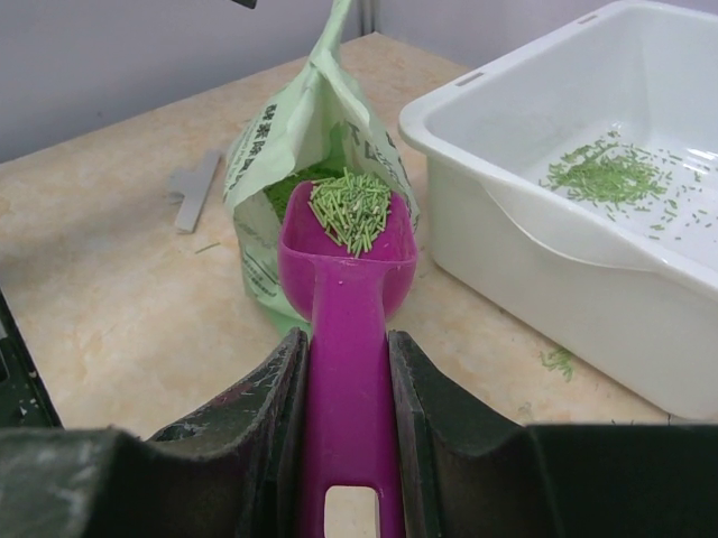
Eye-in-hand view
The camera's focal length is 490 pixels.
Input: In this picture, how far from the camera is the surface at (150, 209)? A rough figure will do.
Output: I'd say 55 centimeters.
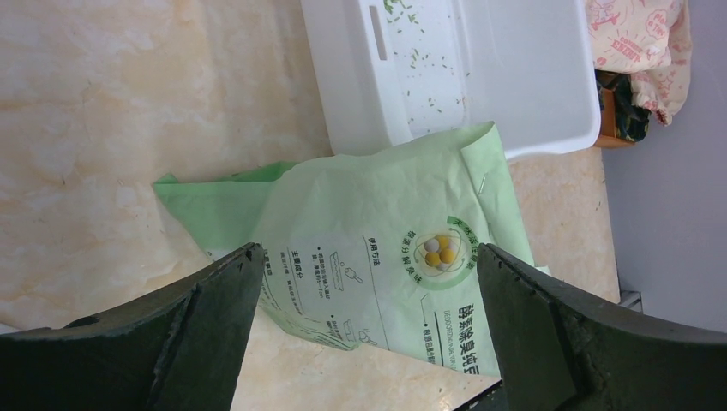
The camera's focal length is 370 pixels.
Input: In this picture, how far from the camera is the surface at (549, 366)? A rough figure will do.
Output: I'd say 9 centimeters.
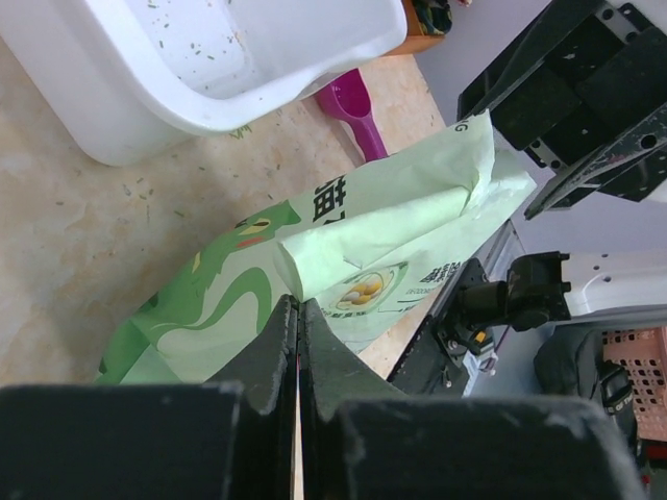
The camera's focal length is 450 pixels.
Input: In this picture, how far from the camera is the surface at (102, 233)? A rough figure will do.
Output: I'd say 31 centimeters.
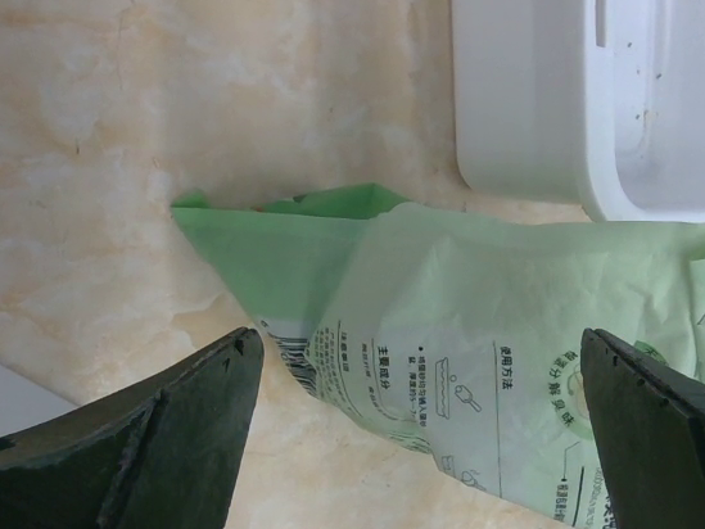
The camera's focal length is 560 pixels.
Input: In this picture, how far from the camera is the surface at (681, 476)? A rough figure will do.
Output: I'd say 9 centimeters.
